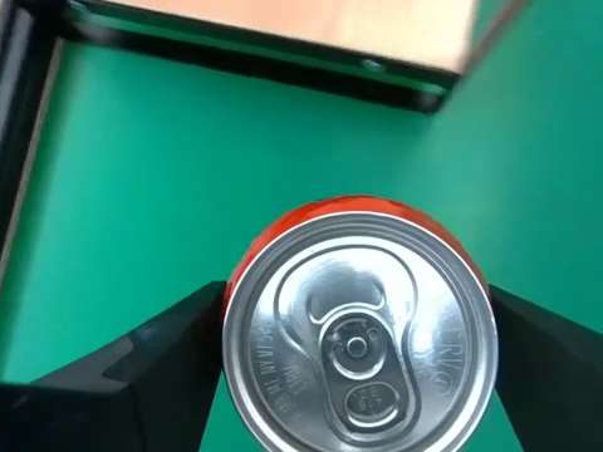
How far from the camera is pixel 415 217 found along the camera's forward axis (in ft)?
0.267

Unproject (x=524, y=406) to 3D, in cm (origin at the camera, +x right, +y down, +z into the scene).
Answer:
(4.6, 3.7, 8.1)

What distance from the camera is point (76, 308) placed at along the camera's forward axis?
0.211 meters

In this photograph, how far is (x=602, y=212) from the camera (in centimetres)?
19.2

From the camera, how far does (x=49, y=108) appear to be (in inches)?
8.52

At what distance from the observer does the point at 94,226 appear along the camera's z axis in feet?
0.695

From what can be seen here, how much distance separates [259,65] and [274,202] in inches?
2.79

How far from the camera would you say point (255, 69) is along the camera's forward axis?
0.211 metres

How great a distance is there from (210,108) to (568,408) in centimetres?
19.3

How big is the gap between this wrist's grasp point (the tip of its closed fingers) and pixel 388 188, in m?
0.105

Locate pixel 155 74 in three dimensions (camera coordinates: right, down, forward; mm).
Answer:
(-76, -79, 213)

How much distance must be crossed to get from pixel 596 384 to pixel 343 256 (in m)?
0.047

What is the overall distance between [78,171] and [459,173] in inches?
7.65

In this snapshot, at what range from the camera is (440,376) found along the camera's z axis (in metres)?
0.080

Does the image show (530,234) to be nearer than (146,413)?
No

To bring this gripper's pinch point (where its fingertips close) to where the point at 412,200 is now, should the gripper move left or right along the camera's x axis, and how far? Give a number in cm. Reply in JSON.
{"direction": "right", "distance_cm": 4.2}

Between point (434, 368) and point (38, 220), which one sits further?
point (38, 220)

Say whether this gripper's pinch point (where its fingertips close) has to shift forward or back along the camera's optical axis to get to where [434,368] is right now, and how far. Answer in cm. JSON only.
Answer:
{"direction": "back", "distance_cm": 2.9}

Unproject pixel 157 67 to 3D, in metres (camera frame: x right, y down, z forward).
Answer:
(-0.075, -0.083, 0.213)

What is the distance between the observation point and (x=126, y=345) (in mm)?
70

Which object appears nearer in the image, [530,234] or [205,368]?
[205,368]

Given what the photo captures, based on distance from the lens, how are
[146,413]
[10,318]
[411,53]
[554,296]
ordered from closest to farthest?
1. [146,413]
2. [411,53]
3. [554,296]
4. [10,318]

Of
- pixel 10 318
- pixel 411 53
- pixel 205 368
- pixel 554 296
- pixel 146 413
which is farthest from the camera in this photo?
pixel 10 318

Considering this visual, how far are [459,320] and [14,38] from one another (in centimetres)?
24.0

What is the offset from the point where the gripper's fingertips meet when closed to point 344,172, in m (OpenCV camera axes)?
(0.008, -0.047, 0.095)

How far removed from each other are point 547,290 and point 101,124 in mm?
240

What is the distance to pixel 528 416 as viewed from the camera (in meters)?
0.080
